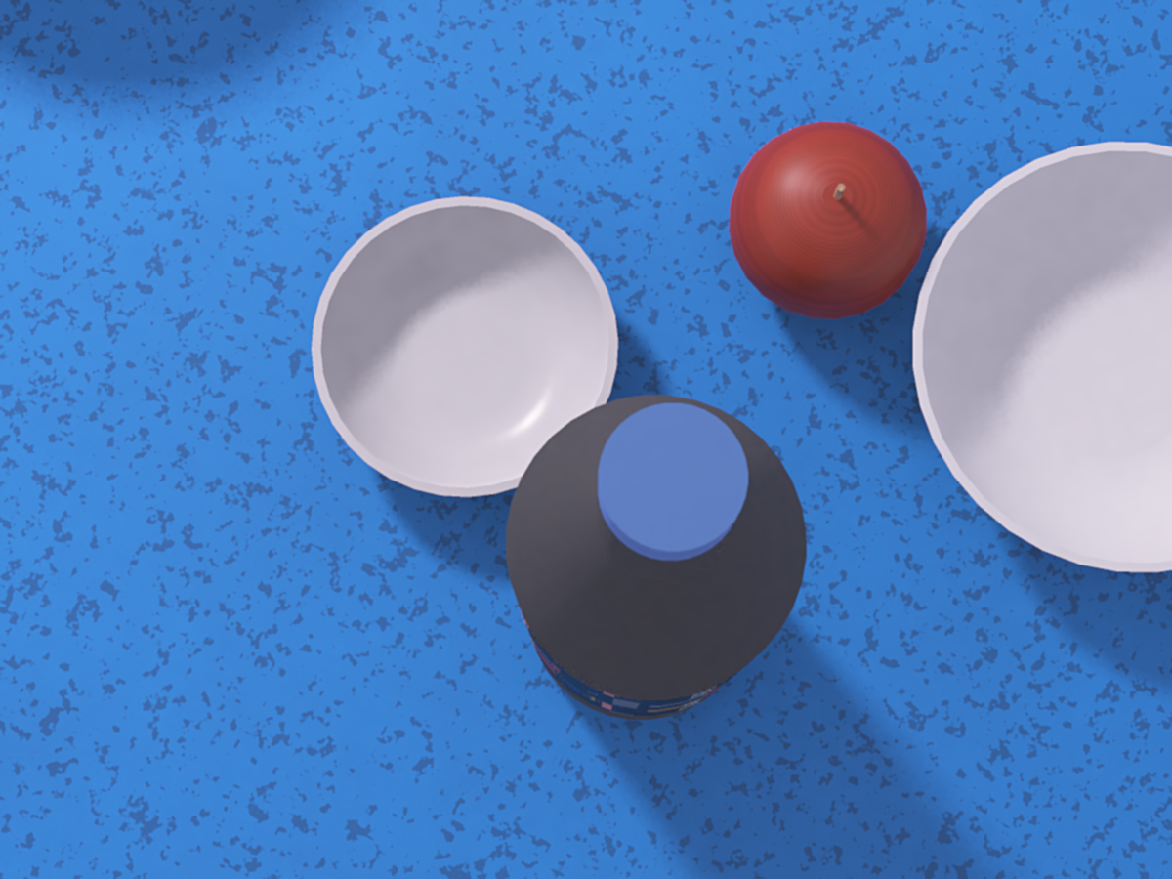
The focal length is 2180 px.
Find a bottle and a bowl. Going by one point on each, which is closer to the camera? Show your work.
Bottle: pixel (653, 553), depth ≈ 44.0 cm
Bowl: pixel (461, 344), depth ≈ 74.3 cm
Comparison: 44.0 < 74.3
Closer to the camera: bottle
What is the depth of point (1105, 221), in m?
0.739
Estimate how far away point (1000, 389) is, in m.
0.739
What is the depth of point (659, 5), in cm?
76.6
